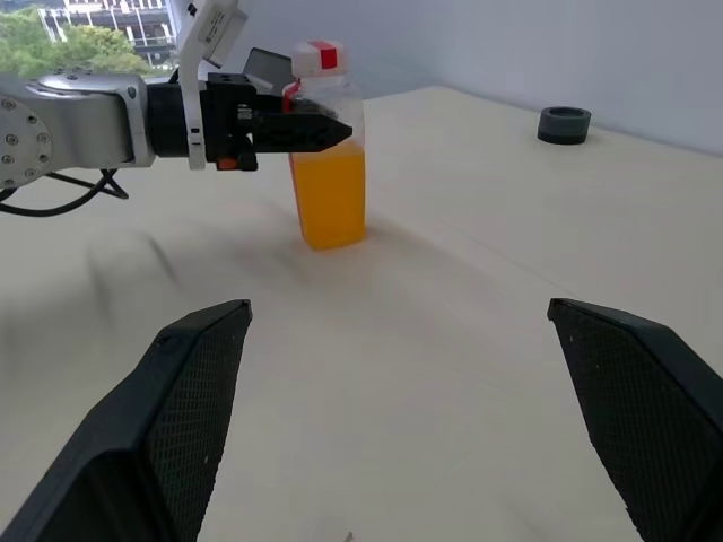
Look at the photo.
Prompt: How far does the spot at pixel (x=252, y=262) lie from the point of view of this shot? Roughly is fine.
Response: 387 mm

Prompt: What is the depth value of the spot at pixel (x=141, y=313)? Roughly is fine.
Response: 338 mm

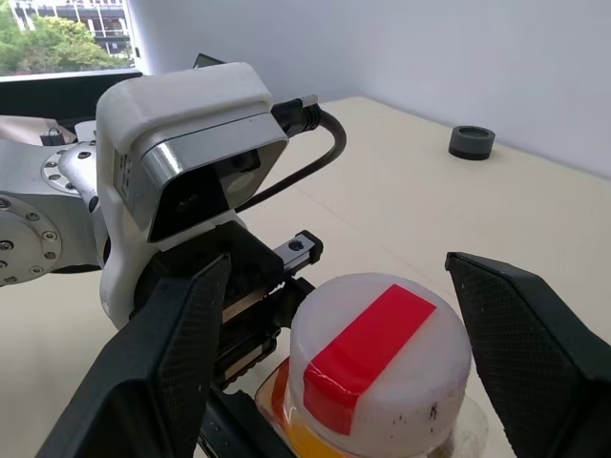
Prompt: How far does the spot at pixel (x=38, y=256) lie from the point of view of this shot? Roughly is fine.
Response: 179 mm

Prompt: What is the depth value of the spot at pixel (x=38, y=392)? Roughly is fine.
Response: 259 mm

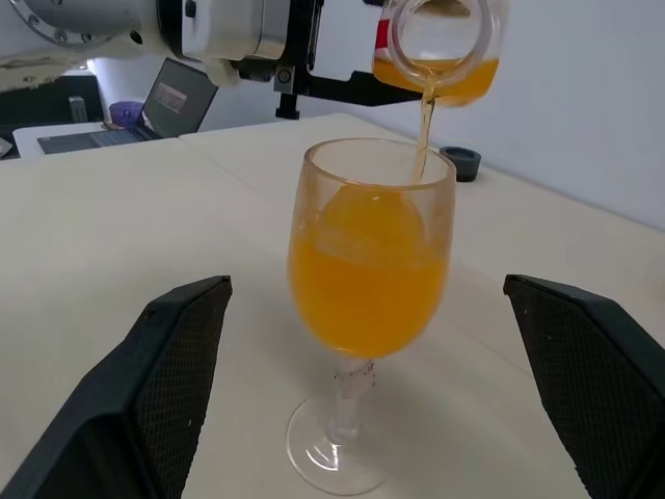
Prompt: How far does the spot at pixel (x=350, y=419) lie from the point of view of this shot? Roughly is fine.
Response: 243 mm

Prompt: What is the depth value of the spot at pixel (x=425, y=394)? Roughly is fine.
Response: 279 mm

